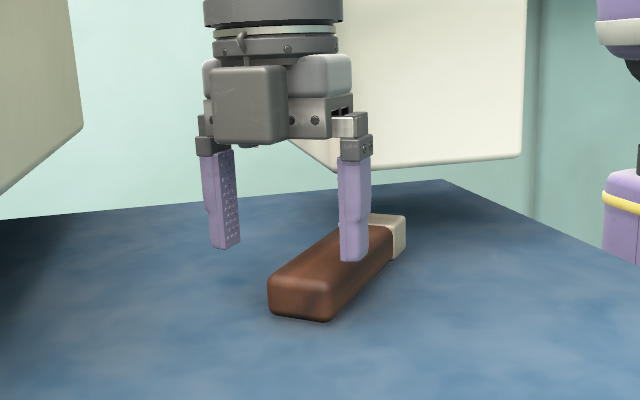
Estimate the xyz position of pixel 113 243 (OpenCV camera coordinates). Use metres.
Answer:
(-0.166, 0.035, 0.484)

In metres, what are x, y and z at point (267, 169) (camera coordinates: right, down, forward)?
(-0.135, -0.078, 1.549)

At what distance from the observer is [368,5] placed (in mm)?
375

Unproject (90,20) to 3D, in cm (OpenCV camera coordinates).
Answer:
(-52.3, -40.9, 137.5)

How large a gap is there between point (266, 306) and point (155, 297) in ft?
0.24

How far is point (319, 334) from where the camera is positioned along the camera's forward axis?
31.3 cm

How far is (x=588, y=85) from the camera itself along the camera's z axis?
147.4cm

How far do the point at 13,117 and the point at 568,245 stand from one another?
1.242 feet

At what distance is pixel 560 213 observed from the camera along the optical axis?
1633 millimetres

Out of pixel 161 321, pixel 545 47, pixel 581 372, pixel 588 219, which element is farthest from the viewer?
pixel 545 47

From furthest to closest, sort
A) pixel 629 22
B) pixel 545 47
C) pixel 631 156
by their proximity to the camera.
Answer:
pixel 545 47, pixel 631 156, pixel 629 22

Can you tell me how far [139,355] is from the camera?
299 mm

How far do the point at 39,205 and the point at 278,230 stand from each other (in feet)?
3.71

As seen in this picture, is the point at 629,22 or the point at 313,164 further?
the point at 313,164

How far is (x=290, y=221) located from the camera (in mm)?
526

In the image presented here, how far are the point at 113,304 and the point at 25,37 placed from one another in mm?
196

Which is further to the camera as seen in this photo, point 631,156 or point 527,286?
point 631,156

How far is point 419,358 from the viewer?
0.28 meters

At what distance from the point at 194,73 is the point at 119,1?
22.8 centimetres

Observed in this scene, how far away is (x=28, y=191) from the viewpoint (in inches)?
56.11

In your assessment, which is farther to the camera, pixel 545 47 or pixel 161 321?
pixel 545 47

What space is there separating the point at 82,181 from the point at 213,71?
1.28 m

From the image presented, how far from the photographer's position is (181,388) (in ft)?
0.88
